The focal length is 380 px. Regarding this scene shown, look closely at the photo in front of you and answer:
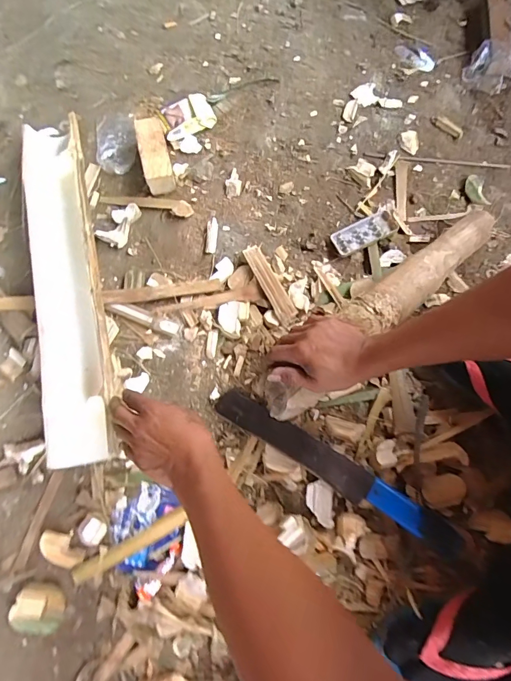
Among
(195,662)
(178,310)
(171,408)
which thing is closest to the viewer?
(171,408)

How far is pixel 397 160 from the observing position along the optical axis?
2.289 feet

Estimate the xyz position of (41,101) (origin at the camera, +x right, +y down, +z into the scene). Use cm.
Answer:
(-41.3, -46.2, 73.9)

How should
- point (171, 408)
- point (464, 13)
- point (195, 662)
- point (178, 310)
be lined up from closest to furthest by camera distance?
1. point (171, 408)
2. point (195, 662)
3. point (178, 310)
4. point (464, 13)

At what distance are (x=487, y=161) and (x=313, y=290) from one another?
0.424m

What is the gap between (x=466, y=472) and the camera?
0.517 m

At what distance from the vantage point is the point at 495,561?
1.555ft

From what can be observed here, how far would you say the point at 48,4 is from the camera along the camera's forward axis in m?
0.780

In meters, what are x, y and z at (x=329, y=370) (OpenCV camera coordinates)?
(0.088, 0.036, 0.458)

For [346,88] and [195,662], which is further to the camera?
[346,88]

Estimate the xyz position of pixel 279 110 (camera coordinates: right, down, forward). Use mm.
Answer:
(45, -430, 713)

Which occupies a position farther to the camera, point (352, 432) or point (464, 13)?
point (464, 13)

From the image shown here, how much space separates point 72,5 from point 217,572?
41.49 inches

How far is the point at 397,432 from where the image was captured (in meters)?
0.540

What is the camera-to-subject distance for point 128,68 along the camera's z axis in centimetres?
76.8

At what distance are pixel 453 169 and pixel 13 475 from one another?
88.7cm

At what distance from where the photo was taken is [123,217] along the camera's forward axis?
2.181 feet

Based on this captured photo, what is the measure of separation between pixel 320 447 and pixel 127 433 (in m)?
0.263

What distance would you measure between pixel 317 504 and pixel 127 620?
11.26 inches

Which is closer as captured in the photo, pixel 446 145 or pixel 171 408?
pixel 171 408

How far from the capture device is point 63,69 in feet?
2.461

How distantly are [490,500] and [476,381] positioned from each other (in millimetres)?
155

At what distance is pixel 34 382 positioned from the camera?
597 millimetres
